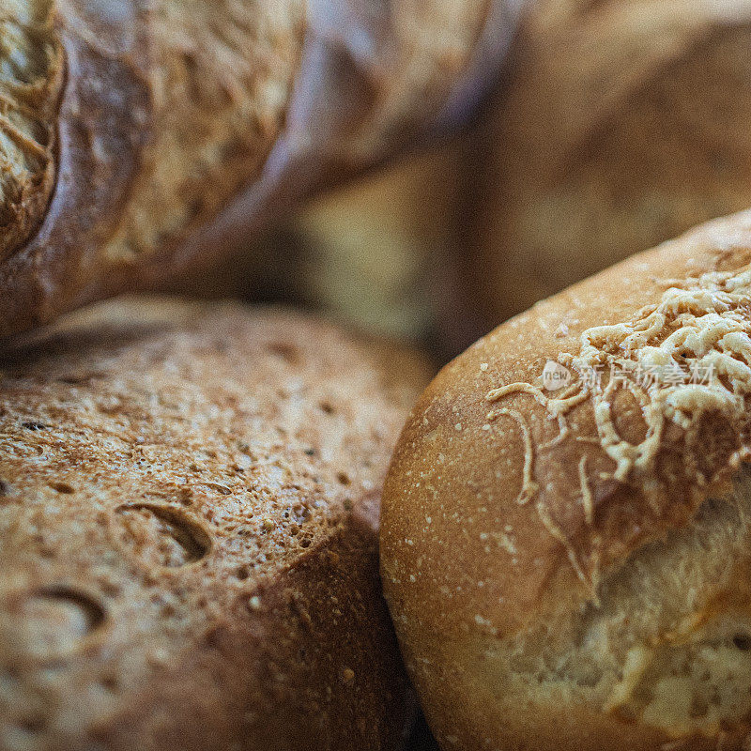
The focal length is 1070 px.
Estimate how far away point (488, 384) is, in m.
0.197
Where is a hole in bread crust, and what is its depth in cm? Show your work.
Position in the image: (163, 534)
Edges: (117, 514), (208, 551)
Size in pixels = sqrt((208 - 117)^2 + (551 - 514)^2) = 98 px
Real size ≈ 1.7 cm
Distance from the camera = focal length * real size / size in pixels = 1070 * 1.7 / 98 = 18.6 cm
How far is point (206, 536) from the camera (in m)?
0.188
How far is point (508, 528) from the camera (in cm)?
18.4
